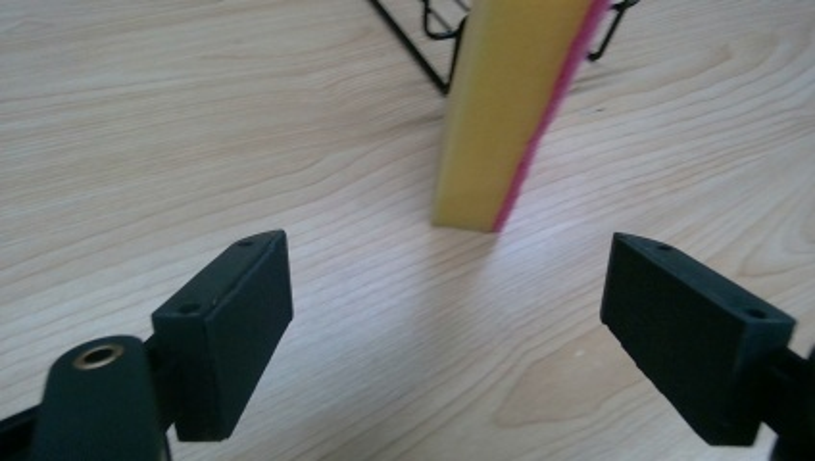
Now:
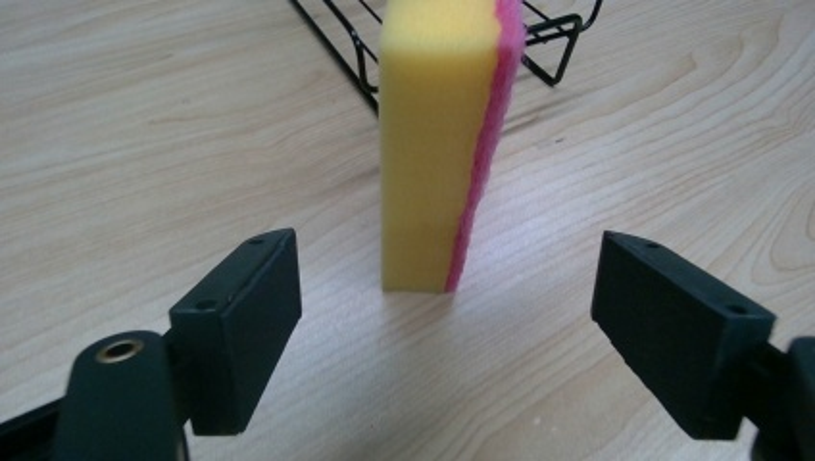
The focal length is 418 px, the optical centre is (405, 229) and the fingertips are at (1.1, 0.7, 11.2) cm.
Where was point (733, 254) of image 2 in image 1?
[766, 224]
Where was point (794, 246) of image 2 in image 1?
out of view
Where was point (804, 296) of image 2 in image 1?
[813, 274]
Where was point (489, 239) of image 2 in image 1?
[532, 190]
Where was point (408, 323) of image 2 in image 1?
[455, 257]
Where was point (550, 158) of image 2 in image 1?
[591, 124]
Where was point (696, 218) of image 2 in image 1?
[731, 189]
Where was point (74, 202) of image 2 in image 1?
[129, 121]
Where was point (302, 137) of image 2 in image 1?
[352, 83]
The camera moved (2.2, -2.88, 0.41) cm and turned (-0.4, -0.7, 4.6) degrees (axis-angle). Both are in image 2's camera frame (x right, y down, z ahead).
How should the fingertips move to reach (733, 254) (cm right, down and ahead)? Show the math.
Same point in image 1: (766, 224)
Lens distortion: small
With the camera's turn undone = (766, 224) rotated by (0.4, 0.7, -4.6) degrees = (773, 192)
Shift in y = 192 − 254 = -62 px
Pixels from centre = 192 − 229 = -37 px
Depth = (focal length × move down − pixels from centre × move ahead) / shift = (418 × (-2.88) − (-37) × 0.41) / (-62) = (-1203.84 − (-15.17)) / (-62) = -1188.67 / (-62) = 19.2 cm
Right of the camera ≈ 15.3 cm
Down from the camera ≈ 1.1 cm
From the fingertips = (right, down, depth) − fingertips = (15.3, 1.1, 19.2) − (1.1, 0.7, 11.2) = (14.2, 0.4, 8.0) cm
Would the fingertips close on that exact spot? no
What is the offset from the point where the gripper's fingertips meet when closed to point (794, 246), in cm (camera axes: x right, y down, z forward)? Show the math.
Same point in image 1: out of view, so can't triangulate
Depth ≈ 19.1 cm
Right of the camera ≈ 18.0 cm
Down from the camera ≈ 0.8 cm
From the fingertips = (right, down, depth) − fingertips = (18.0, 0.8, 19.1) − (1.1, 0.7, 11.2) = (16.9, 0.1, 7.9) cm
Would the fingertips close on that exact spot? no
